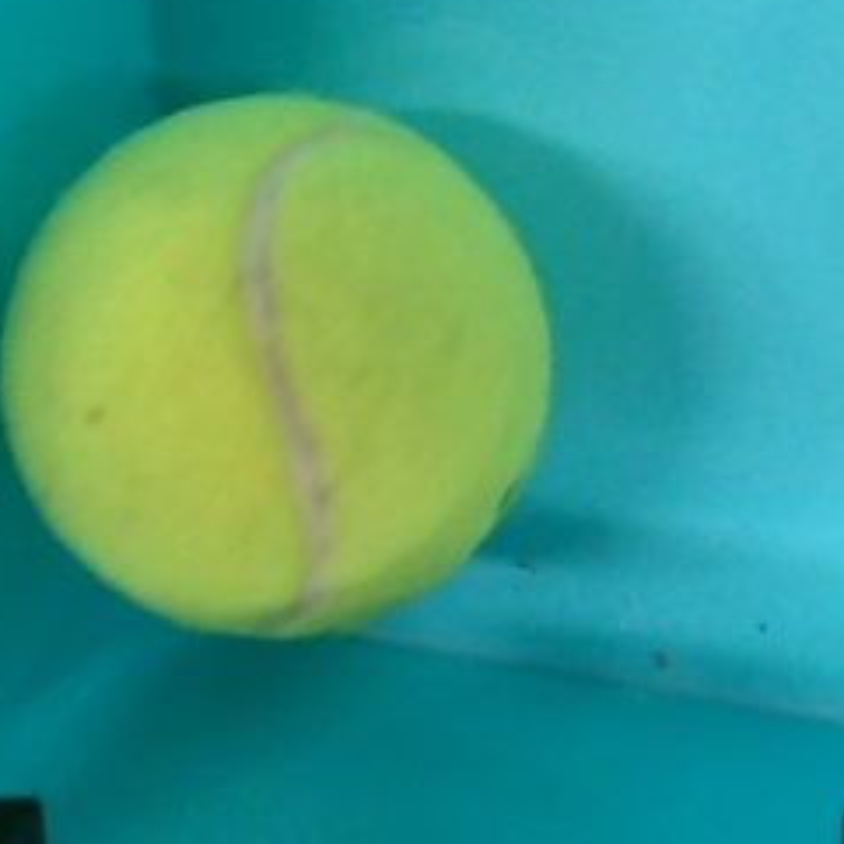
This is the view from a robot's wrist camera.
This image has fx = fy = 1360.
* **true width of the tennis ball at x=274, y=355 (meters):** 0.062
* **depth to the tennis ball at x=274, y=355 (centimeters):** 14.3
